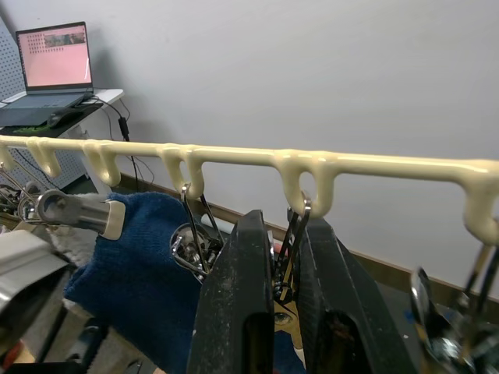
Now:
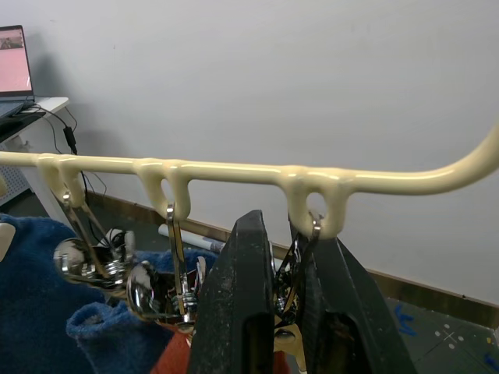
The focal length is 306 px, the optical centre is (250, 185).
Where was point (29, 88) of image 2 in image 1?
[89, 80]
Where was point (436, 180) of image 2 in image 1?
on the gripper
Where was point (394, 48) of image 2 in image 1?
[462, 35]
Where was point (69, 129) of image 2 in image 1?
[123, 120]
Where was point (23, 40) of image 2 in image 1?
[85, 35]
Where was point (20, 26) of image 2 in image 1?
[83, 23]
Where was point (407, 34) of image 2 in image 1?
[479, 19]
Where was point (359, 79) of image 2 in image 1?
[419, 69]
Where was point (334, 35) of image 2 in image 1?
[394, 23]
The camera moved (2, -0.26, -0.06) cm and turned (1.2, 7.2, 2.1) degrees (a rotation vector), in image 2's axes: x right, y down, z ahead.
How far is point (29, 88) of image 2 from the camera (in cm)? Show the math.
In image 1: (89, 80)
Lens distortion: small
Corrected for the turn = (89, 80) rotated by (-1.2, -7.2, -2.1) degrees = (33, 86)
Disparity in x = 33 − 29 = 4 px, too small to triangulate
Depth by eye ≈ 97.6 cm
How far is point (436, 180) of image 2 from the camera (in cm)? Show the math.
In image 1: it moves with the camera, so can't triangulate
Depth by eye ≈ 6.2 cm
